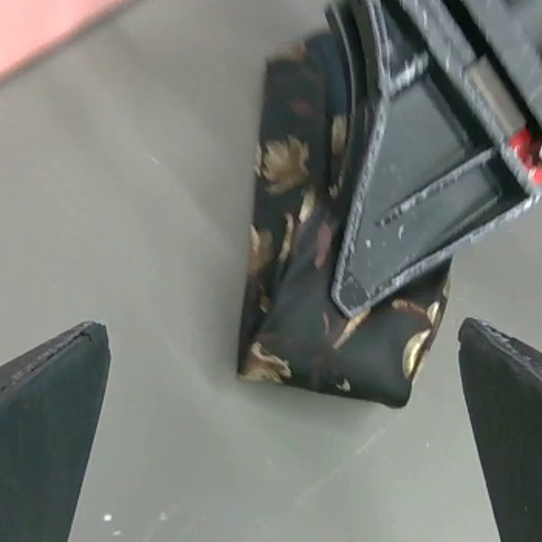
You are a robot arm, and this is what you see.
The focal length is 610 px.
**How far off is the fabric at (298, 341) from the hand's fingertips? (Unit: cm) A rough figure will do.**
approximately 8 cm

